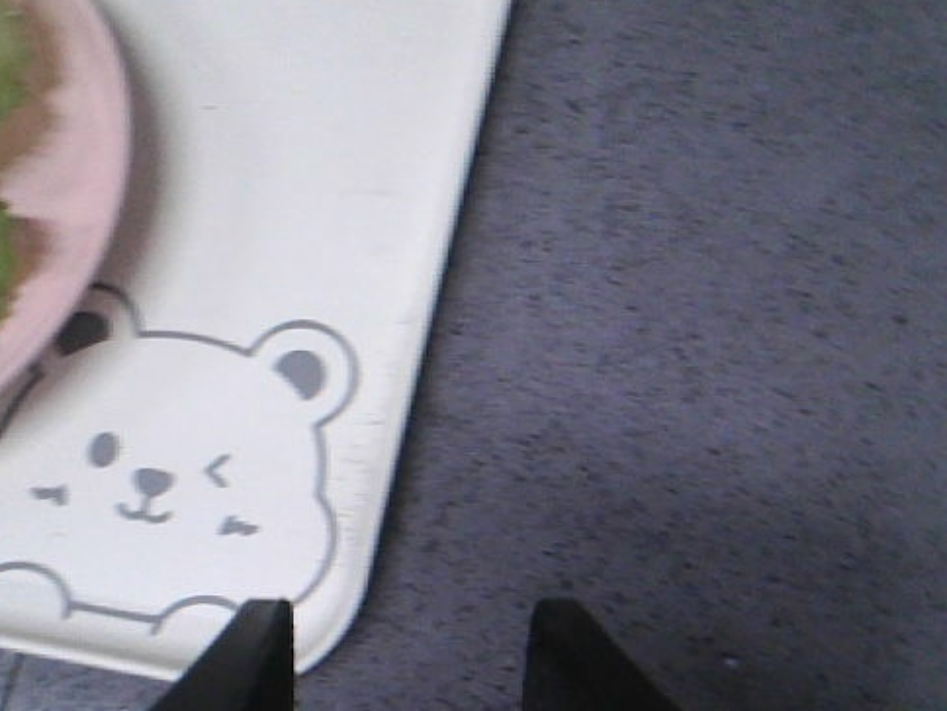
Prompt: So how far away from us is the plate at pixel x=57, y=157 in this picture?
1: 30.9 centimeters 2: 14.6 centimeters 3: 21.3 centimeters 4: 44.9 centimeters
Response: 1

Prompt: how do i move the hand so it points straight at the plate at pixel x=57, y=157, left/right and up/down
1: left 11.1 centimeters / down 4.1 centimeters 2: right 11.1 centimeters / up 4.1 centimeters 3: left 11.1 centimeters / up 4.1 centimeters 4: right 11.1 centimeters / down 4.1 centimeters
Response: 3

